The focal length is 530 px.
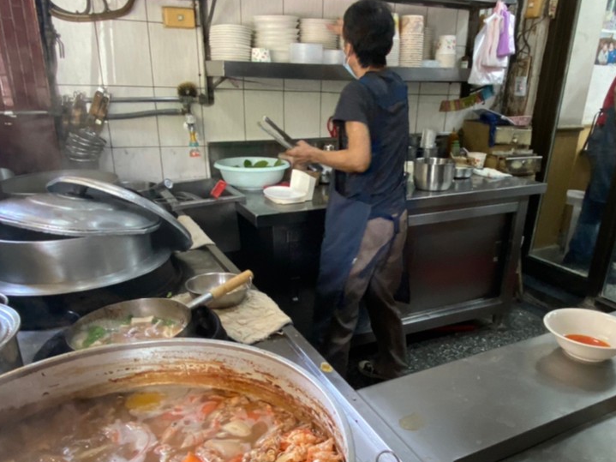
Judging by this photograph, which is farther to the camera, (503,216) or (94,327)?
(503,216)

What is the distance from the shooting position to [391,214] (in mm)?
2921

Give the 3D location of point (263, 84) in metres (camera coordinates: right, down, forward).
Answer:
(-0.27, -0.93, 3.63)

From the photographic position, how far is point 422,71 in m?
3.55

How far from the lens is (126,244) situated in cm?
161

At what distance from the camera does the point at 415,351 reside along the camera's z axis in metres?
3.64

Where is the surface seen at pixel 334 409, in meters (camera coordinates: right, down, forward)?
(0.04, 0.29, 0.80)

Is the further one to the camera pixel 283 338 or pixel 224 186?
pixel 224 186

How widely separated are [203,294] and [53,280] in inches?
16.4

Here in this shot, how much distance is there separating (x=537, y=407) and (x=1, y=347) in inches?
48.8

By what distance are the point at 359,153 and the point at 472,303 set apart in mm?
1735

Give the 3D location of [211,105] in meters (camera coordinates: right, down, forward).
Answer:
(-0.59, -0.76, 3.48)

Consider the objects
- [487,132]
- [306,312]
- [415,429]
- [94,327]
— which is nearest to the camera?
[415,429]

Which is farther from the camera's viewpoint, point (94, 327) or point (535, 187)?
point (535, 187)

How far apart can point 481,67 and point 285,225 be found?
1.99 metres

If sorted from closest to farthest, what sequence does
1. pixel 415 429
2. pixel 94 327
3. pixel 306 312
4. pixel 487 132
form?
1. pixel 415 429
2. pixel 94 327
3. pixel 306 312
4. pixel 487 132

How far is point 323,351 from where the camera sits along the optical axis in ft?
10.3

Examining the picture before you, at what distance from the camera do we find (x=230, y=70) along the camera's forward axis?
314 centimetres

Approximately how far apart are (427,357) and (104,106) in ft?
8.35

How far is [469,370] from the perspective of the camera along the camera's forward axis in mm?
1445

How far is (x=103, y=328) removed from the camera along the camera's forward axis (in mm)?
1419

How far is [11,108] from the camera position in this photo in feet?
9.50

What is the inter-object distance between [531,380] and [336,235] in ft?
5.38
